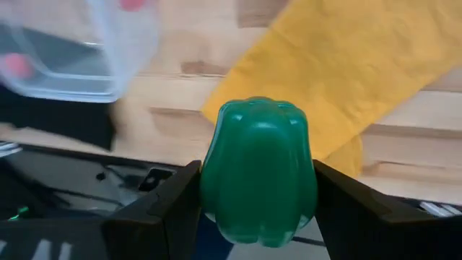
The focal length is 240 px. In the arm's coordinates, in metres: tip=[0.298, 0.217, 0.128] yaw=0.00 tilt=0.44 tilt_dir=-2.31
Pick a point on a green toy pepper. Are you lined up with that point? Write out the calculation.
Green toy pepper: at (258, 159)
Where the gripper would land: (257, 171)
Offset right in the picture ~ 0.003 m
Offset up in the picture ~ 0.028 m
Picture right, in the arm's axes = (cos(yaw), sin(yaw)) = (cos(0.00), sin(0.00)) = (1.000, 0.000)
Picture up, in the arm's axes = (-sin(yaw), cos(yaw)) = (0.000, 1.000)
Move = offset right * picture right + offset up * picture up = 0.003 * (1.000, 0.000) + 0.028 * (0.000, 1.000) = (0.003, 0.028) m
New position = tip + move = (0.298, 0.217) + (0.003, 0.028) = (0.301, 0.245) m
Length of the move = sqrt(0.003**2 + 0.028**2) = 0.028 m
Lined up (within 0.02 m)? 0.028 >= 0.02, so no
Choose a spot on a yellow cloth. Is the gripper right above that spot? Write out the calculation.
Yellow cloth: at (361, 72)
Where the gripper would land: (257, 171)
Offset right in the picture ~ 0.055 m
Offset up in the picture ~ 0.004 m
Picture right, in the arm's axes = (cos(yaw), sin(yaw)) = (cos(0.00), sin(0.00)) = (1.000, 0.000)
Picture up, in the arm's axes = (-sin(yaw), cos(yaw)) = (0.000, 1.000)
Move = offset right * picture right + offset up * picture up = 0.055 * (1.000, 0.000) + 0.004 * (0.000, 1.000) = (0.055, 0.004) m
New position = tip + move = (0.298, 0.217) + (0.055, 0.004) = (0.353, 0.221) m
Length of the move = sqrt(0.055**2 + 0.004**2) = 0.055 m
Lined up (within 0.02 m)? 0.055 >= 0.02, so no
